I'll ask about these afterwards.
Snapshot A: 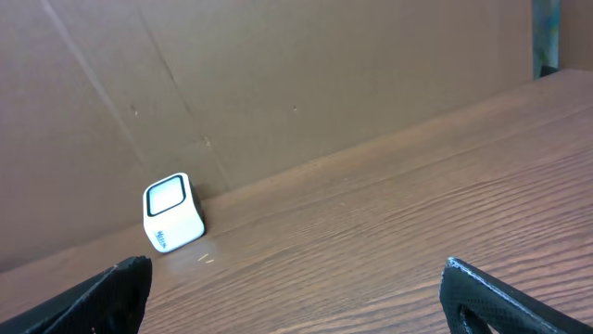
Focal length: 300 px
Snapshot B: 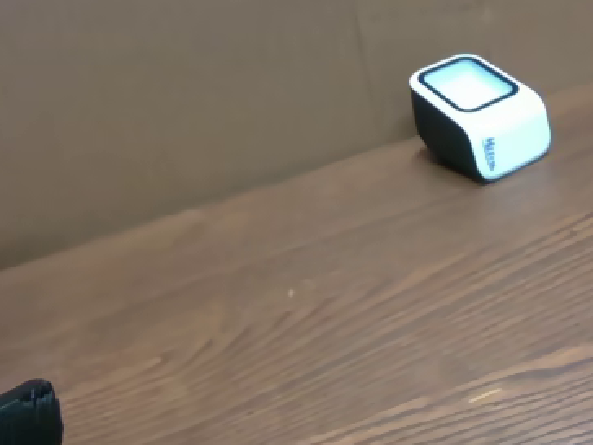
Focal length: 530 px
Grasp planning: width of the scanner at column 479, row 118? 11.7 cm
